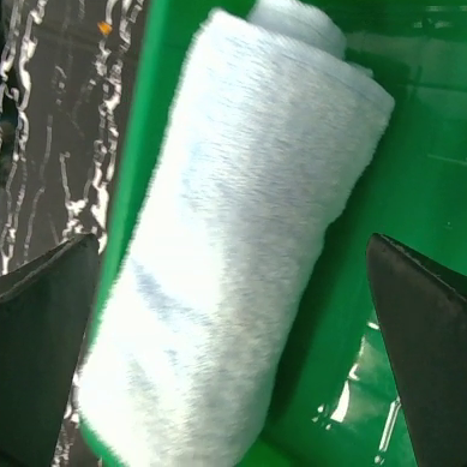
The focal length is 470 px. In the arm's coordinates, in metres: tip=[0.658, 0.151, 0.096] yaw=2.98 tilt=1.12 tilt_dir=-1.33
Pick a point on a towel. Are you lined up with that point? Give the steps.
Towel: at (277, 124)
Going straight down, the gripper lands at: (263, 244)
Gap right in the image ≈ 0.011 m
Gap up in the image ≈ 0.039 m
Image right, in the arm's axes = (cos(yaw), sin(yaw)) = (cos(2.98), sin(2.98)) = (-0.987, 0.161)
Image up, in the arm's axes = (-sin(yaw), cos(yaw)) = (-0.161, -0.987)
Move = gap right × image right + gap up × image up = 0.011 × (-0.987, 0.161) + 0.039 × (-0.161, -0.987) = (-0.017, -0.037) m
Goal = tip + move = (0.658, 0.151) + (-0.017, -0.037) = (0.641, 0.114) m
Distance to move = √((-0.017)² + (-0.037)²) = 0.041 m
Lined up (within 0.02 m)? 0.041 ≥ 0.02, so no
